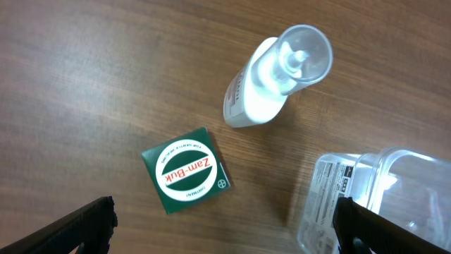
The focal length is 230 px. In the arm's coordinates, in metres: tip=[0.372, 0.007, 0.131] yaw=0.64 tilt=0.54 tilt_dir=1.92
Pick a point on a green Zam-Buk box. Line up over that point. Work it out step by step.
Green Zam-Buk box: pixel (184, 165)
Where the gripper would land: (203, 171)
Offset right in the picture ≈ -0.018 m
Offset up in the picture ≈ 0.006 m
Picture right, in the arm's axes = (cos(yaw), sin(yaw)) = (cos(0.64), sin(0.64)) = (0.802, 0.597)
Picture up, in the arm's axes = (-sin(yaw), cos(yaw)) = (-0.597, 0.802)
Move = offset right × picture right + offset up × picture up = -0.018 × (0.802, 0.597) + 0.006 × (-0.597, 0.802) = (-0.018, -0.006) m
Goal = tip + move = (0.372, 0.007) + (-0.018, -0.006) = (0.354, 0.001) m
Distance to move = √((-0.018)² + (-0.006)²) = 0.019 m
Lined up already (within 0.02 m)? 0.019 < 0.02, so yes
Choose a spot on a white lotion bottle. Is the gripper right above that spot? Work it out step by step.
White lotion bottle: pixel (289, 64)
Where the gripper would land: (203, 171)
Offset right in the picture ≈ 0.036 m
Offset up in the picture ≈ 0.068 m
Picture right, in the arm's axes = (cos(yaw), sin(yaw)) = (cos(0.64), sin(0.64)) = (0.802, 0.597)
Picture up, in the arm's axes = (-sin(yaw), cos(yaw)) = (-0.597, 0.802)
Move = offset right × picture right + offset up × picture up = 0.036 × (0.802, 0.597) + 0.068 × (-0.597, 0.802) = (-0.012, 0.076) m
Goal = tip + move = (0.372, 0.007) + (-0.012, 0.076) = (0.360, 0.083) m
Distance to move = √((-0.012)² + 0.076²) = 0.077 m
Lined up (within 0.02 m)? 0.077 ≥ 0.02, so no
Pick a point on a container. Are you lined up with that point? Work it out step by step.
Container: pixel (395, 180)
Where the gripper would land: (203, 171)
Offset right in the picture ≈ 0.238 m
Offset up in the picture ≈ -0.017 m
Picture right, in the arm's axes = (cos(yaw), sin(yaw)) = (cos(0.64), sin(0.64)) = (0.802, 0.597)
Picture up, in the arm's axes = (-sin(yaw), cos(yaw)) = (-0.597, 0.802)
Move = offset right × picture right + offset up × picture up = 0.238 × (0.802, 0.597) + (-0.017) × (-0.597, 0.802) = (0.201, 0.128) m
Goal = tip + move = (0.372, 0.007) + (0.201, 0.128) = (0.573, 0.135) m
Distance to move = √(0.201² + 0.128²) = 0.238 m
Lined up (within 0.02 m)? 0.238 ≥ 0.02, so no
